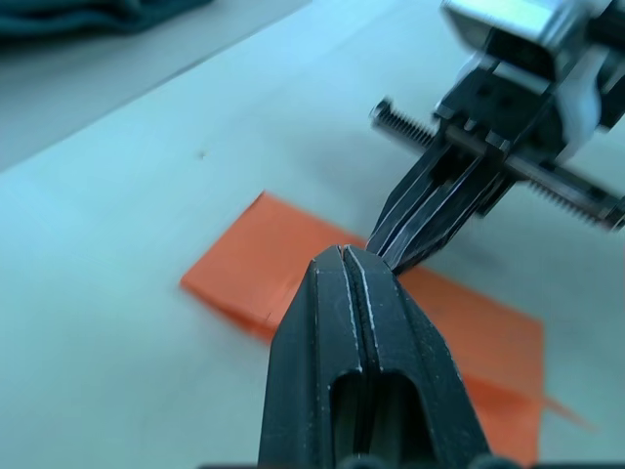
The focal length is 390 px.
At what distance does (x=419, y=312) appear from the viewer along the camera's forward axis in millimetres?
70

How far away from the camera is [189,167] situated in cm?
21.6

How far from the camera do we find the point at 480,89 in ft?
0.545

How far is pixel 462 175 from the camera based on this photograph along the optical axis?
0.548ft

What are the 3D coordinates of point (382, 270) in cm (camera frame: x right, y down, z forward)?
(1.4, 0.7, 7.8)

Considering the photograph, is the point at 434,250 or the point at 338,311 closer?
the point at 338,311

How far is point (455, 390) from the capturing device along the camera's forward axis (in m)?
0.060

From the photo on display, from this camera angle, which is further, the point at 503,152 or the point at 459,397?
the point at 503,152

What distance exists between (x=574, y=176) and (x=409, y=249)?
0.239 feet

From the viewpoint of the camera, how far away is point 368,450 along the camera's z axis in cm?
5.9

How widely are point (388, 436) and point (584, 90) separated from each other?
171 mm

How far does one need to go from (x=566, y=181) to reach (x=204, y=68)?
0.245m

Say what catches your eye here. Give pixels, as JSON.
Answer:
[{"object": "paper", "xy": [245, 278]}]

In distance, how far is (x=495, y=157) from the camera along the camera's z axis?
0.160m

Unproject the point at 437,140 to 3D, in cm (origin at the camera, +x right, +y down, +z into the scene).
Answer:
(5.6, -4.2, 17.4)

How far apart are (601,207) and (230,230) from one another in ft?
0.520

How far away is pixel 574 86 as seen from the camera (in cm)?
15.7
